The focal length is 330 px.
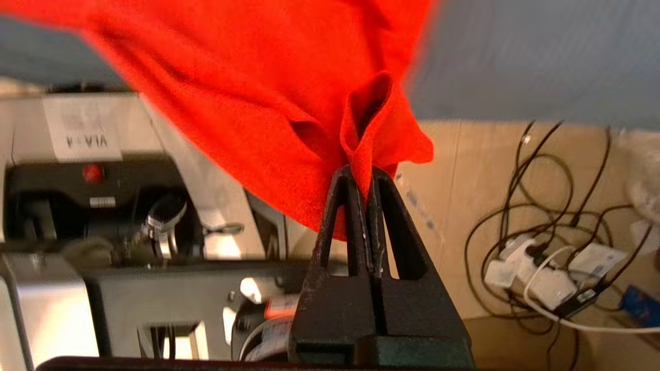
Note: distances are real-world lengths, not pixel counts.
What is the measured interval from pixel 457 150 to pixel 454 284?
0.373 m

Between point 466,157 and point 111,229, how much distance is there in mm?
749

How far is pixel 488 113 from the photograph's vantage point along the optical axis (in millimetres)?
281

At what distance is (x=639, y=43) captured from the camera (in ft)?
0.701

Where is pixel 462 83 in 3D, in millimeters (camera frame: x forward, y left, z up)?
(246, -98, 76)

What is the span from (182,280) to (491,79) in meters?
0.276

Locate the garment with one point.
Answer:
(289, 77)

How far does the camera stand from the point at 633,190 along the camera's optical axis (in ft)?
2.612

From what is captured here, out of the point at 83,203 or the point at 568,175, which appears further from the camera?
the point at 568,175

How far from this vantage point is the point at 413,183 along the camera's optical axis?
0.803m

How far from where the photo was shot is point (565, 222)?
84.2 cm

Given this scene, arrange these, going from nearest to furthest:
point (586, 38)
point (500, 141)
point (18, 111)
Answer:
point (586, 38) → point (18, 111) → point (500, 141)

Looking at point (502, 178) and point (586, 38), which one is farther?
point (502, 178)

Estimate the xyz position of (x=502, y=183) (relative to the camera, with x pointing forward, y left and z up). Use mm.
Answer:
(807, -422, 7)

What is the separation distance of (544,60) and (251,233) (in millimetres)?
513

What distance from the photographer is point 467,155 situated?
0.784 metres

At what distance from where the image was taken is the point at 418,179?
0.800 meters

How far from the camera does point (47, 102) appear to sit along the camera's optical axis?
0.498 meters
